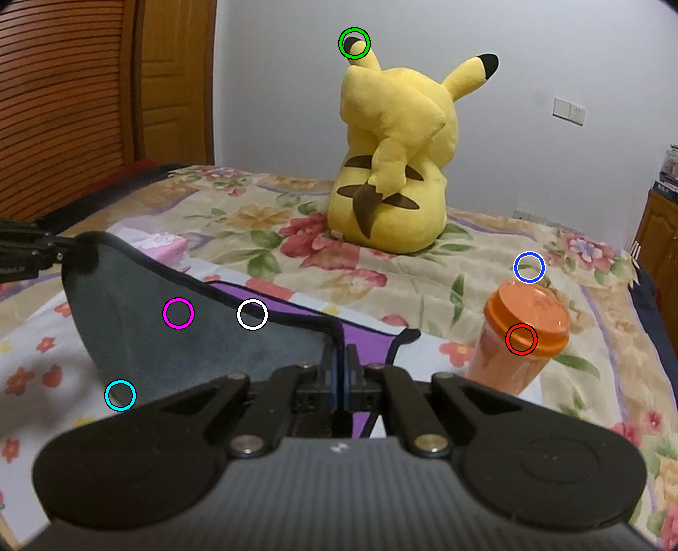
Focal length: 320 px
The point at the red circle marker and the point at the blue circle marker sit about 47.1 centimeters from each other.
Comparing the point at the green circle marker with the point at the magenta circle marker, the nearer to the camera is the point at the magenta circle marker.
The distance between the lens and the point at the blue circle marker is 58.7 centimeters.
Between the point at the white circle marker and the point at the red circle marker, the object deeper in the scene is the point at the red circle marker.
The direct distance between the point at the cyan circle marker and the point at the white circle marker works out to 17.9 centimeters.
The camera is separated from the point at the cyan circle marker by 21.7 centimeters.
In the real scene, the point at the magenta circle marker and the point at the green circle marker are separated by 71.4 centimeters, point to point.
